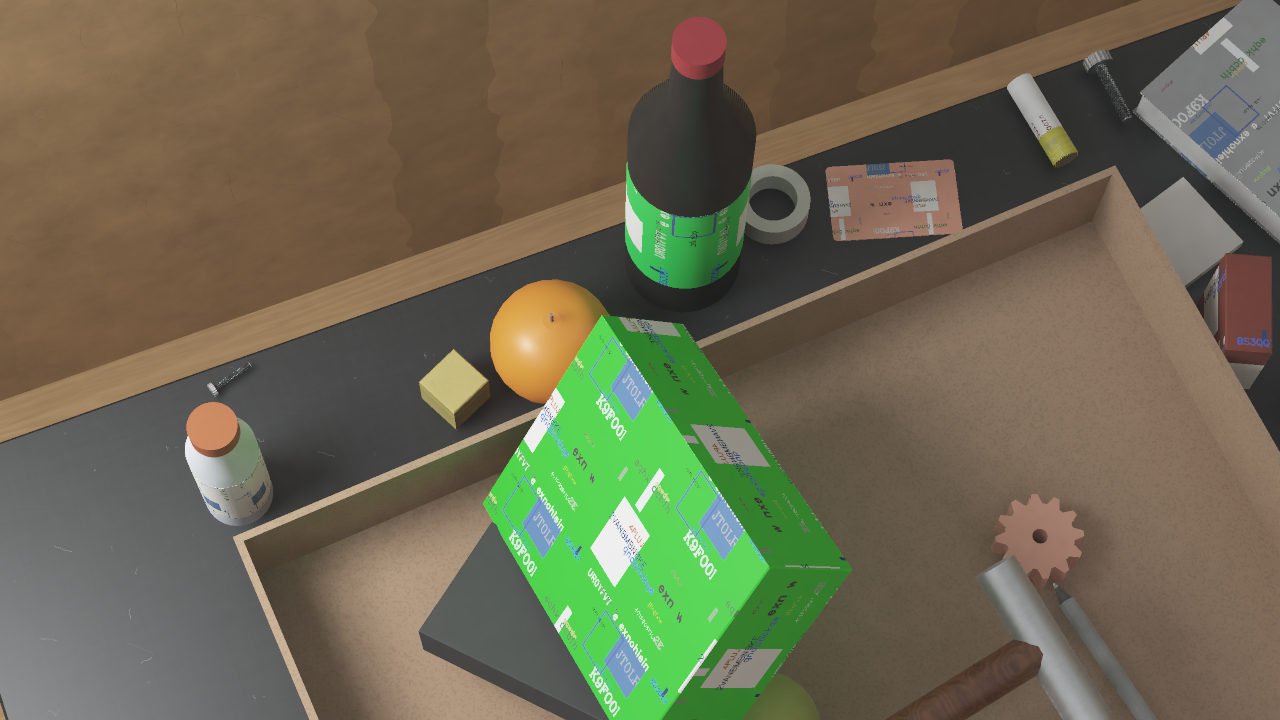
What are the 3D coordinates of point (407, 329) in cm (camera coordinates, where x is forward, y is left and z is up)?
(170.3, 15.1, 2.0)

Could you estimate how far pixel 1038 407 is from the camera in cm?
168.7

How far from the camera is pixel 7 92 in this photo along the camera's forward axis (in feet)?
6.12

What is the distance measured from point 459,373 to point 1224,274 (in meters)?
0.48

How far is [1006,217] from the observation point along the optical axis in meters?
1.66

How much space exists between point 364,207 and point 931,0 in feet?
1.74

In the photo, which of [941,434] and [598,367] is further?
[941,434]

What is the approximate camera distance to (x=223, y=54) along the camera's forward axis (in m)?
1.93

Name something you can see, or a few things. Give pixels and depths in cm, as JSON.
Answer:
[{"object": "battery", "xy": [1042, 120], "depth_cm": 174.5}, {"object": "card", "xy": [893, 200], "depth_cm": 174.0}]

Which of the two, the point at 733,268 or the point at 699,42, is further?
the point at 733,268

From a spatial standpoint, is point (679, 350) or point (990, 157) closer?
point (679, 350)

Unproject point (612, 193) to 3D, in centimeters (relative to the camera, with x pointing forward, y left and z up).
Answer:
(241.0, 2.5, 15.3)

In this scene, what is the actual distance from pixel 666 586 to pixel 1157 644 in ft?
1.14

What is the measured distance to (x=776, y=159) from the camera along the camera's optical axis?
2.42m

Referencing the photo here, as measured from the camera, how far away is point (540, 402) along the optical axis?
5.428 ft

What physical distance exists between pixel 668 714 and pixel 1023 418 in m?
0.35

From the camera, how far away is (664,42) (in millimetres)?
2188

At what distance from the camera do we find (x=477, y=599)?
1.57m
